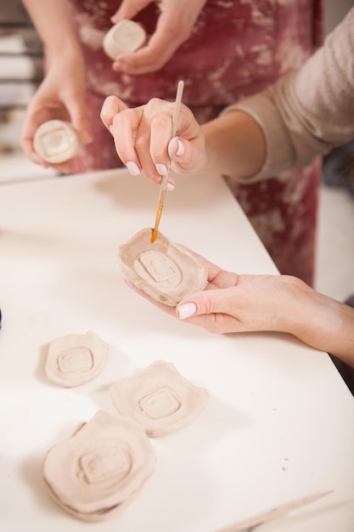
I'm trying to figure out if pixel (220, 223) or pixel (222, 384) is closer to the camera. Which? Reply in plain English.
Depth-wise, of pixel (220, 223) and pixel (222, 384), the nearer is pixel (222, 384).
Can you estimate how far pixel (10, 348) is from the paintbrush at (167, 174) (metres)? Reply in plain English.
In the real scene, the paintbrush at (167, 174) and pixel (10, 348) are separated by 0.229 m, point to point.
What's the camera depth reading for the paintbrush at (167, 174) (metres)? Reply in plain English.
Measured from the camera, the paintbrush at (167, 174) is 0.775 m away.
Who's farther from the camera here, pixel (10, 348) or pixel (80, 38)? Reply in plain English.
Comparing how far pixel (10, 348) and pixel (80, 38) are from the camera, the farther is pixel (80, 38).
